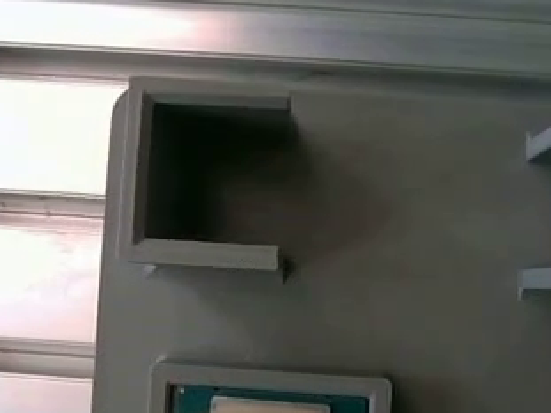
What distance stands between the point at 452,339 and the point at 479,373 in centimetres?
1.1

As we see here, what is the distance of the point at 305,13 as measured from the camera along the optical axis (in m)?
0.194

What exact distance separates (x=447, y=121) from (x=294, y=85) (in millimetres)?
41

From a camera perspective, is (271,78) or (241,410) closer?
(241,410)

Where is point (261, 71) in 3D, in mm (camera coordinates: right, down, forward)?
(-4, -36, 193)

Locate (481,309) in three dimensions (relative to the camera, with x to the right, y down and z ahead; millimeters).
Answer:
(52, 26, 177)

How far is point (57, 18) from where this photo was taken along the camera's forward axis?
196 mm

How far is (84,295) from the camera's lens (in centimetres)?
18.8

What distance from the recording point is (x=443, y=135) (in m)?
0.183

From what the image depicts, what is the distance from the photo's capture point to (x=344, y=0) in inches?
7.65

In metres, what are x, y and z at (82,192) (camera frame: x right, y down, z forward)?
(-0.052, -0.004, 0.191)

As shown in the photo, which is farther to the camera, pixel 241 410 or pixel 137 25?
pixel 137 25

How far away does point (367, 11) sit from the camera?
0.636 ft

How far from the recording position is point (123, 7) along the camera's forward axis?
0.196 m

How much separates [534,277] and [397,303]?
3.4 centimetres

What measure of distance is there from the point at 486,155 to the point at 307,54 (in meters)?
0.054

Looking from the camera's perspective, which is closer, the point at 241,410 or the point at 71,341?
the point at 241,410

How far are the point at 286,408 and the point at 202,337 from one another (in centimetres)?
2.9

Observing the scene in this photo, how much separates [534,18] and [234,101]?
93 millimetres

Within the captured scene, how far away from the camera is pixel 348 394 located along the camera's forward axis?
0.541 feet

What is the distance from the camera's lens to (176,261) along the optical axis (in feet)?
0.471
